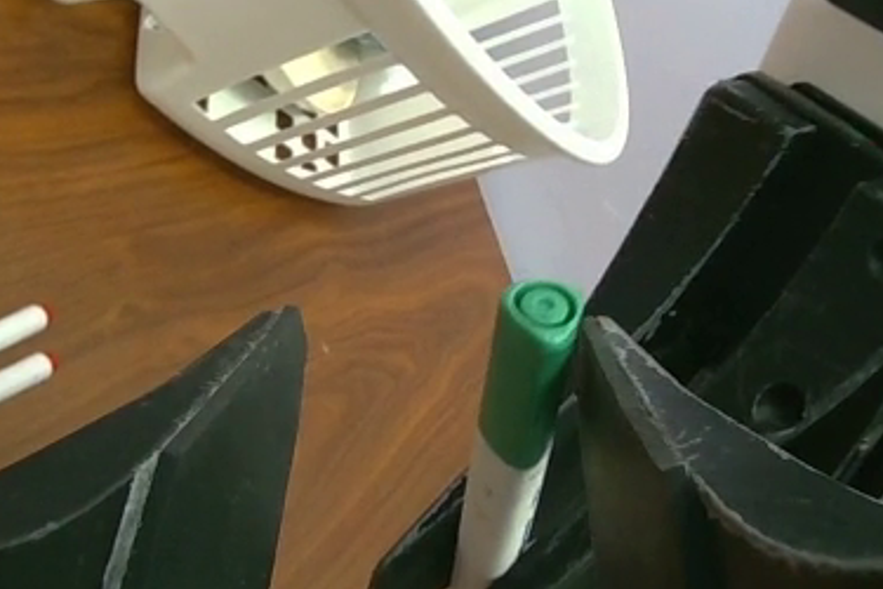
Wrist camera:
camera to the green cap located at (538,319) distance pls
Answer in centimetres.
about 13.1 cm

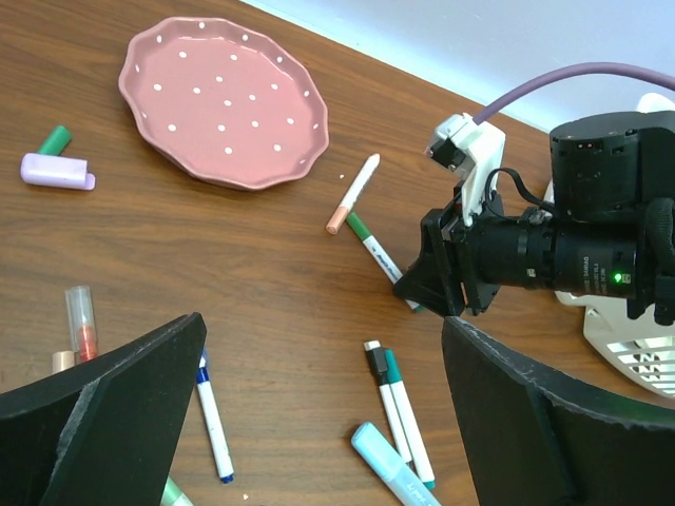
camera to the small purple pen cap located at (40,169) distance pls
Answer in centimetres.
about 29.4 cm

